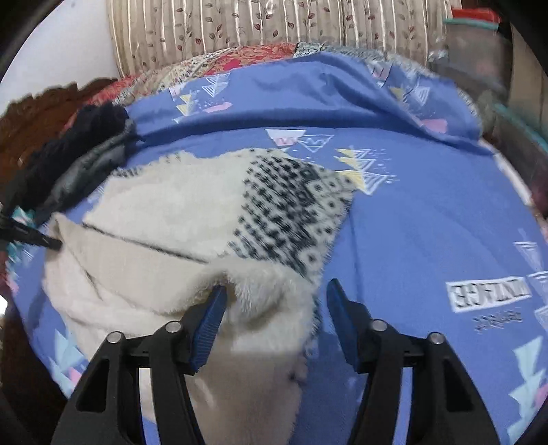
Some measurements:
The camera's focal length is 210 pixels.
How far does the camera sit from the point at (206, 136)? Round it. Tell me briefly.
From where the picture was taken, the point at (206, 136) is about 17 in away.
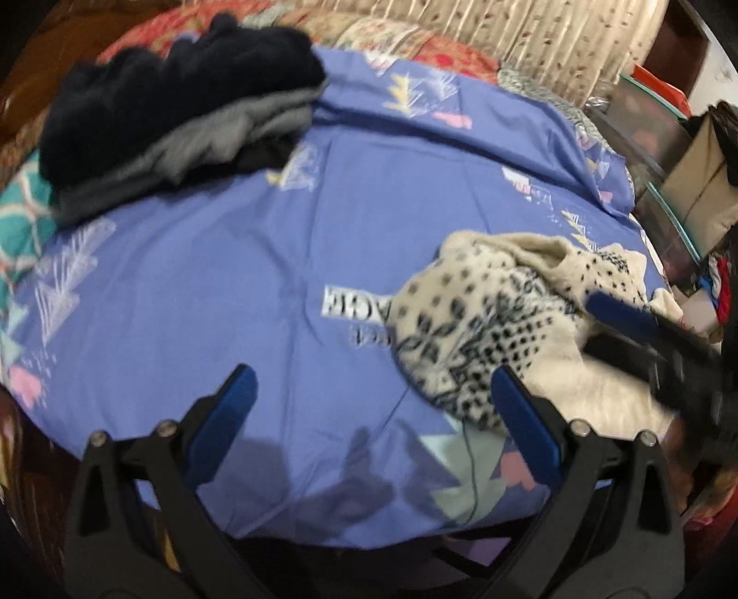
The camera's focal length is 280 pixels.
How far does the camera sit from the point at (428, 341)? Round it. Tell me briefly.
From where the picture was taken, the point at (428, 341) is about 10 in away.
